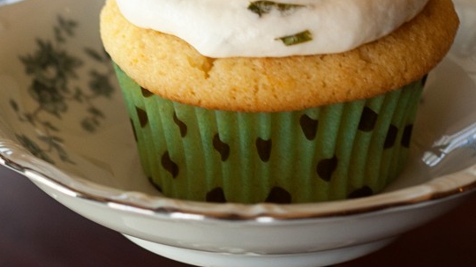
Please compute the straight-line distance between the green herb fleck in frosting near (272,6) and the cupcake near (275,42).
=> ~0.007 m
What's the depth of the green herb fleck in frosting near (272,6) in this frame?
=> ~0.369 m
